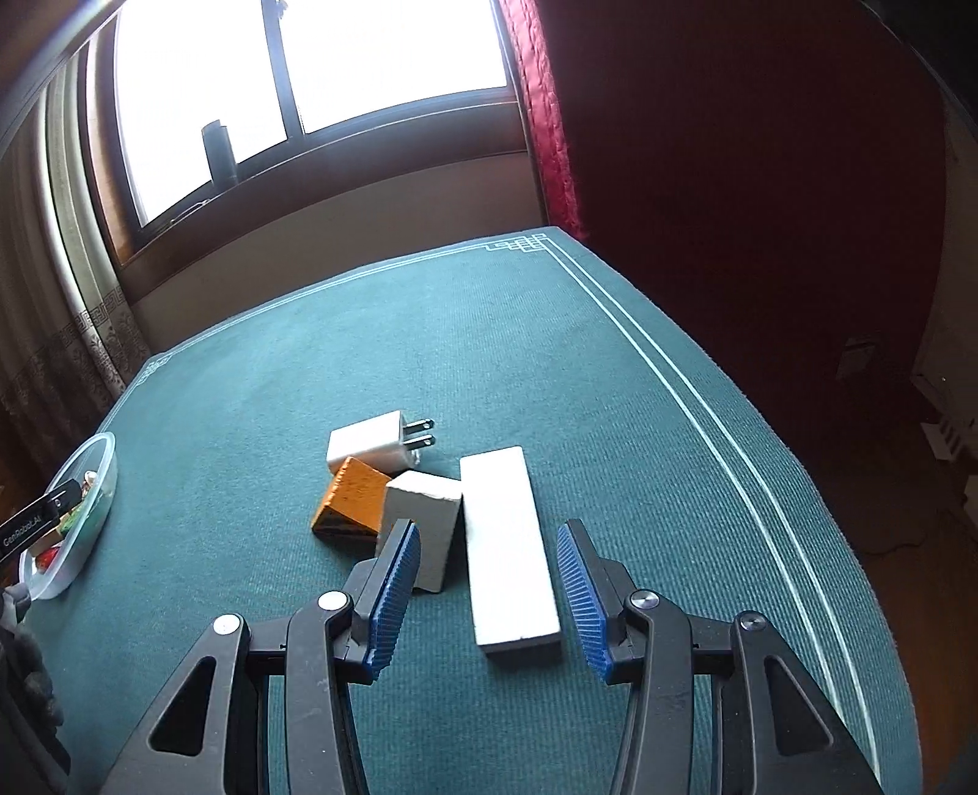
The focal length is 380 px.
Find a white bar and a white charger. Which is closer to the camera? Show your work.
White bar: at (514, 608), depth: about 12.2 cm
White charger: at (385, 443), depth: about 18.3 cm
Depths: 12.2 < 18.3
Answer: white bar
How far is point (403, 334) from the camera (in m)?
0.314
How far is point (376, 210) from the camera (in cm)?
61.9
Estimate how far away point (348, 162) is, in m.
0.548
